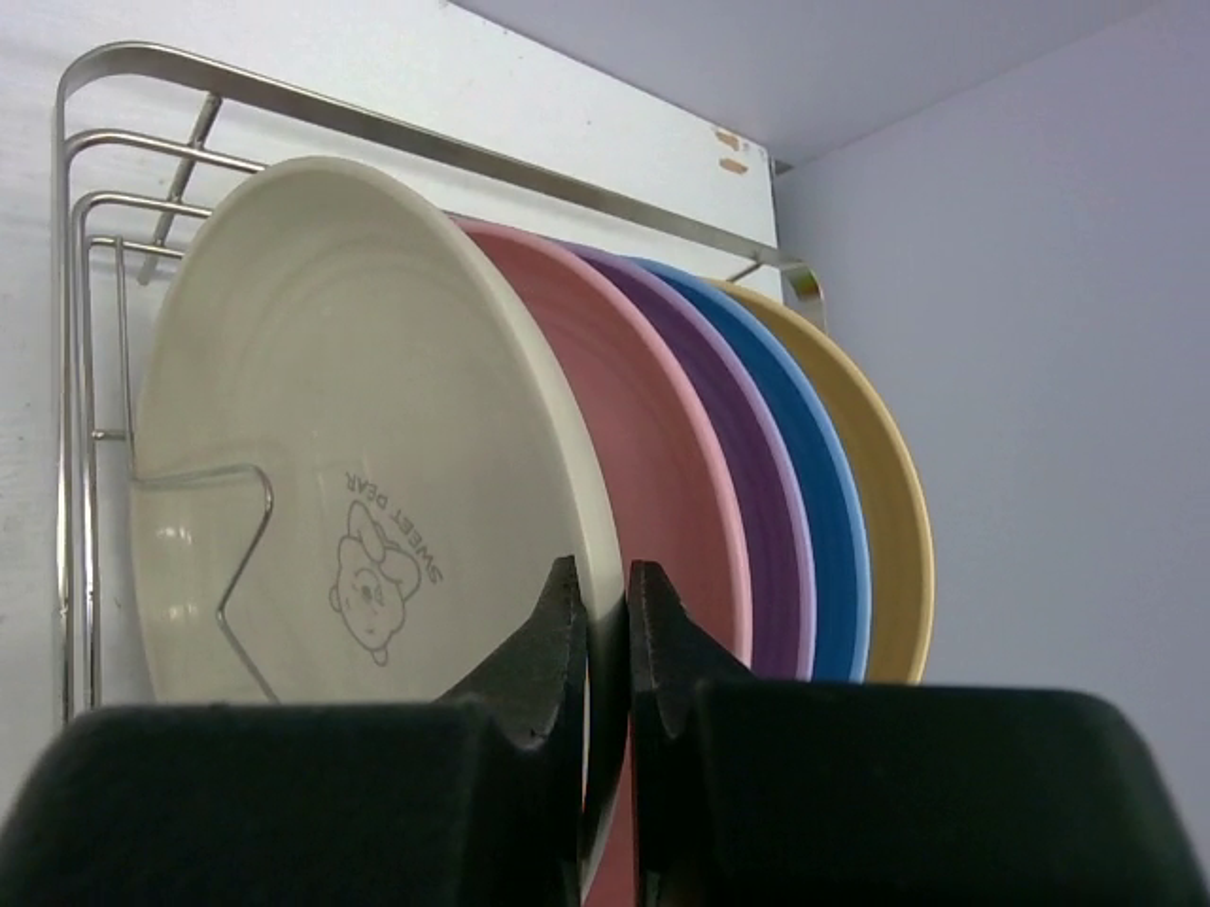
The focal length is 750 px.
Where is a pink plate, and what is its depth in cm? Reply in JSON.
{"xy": [674, 501], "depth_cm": 16.1}
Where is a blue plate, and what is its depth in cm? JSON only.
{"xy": [821, 463], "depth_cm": 18.7}
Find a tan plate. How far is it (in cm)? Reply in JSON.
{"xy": [889, 482], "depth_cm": 21.6}
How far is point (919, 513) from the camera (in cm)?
21.0
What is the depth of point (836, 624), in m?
0.183
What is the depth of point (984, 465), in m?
0.494
